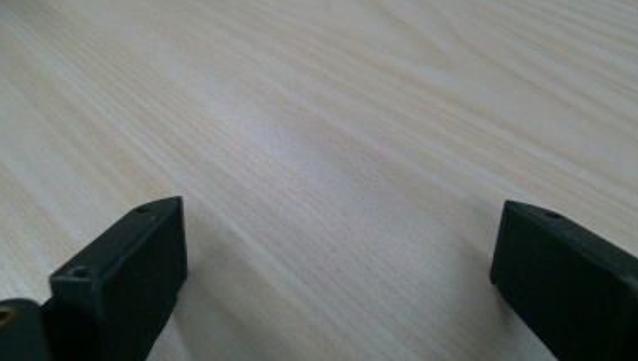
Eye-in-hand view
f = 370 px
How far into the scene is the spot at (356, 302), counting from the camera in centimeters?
10.0 cm
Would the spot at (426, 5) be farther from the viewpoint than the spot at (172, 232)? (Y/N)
Y
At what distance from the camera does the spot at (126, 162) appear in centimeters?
11.8 cm
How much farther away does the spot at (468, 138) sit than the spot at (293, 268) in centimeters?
2.4 cm
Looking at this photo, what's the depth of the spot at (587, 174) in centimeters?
12.3 cm
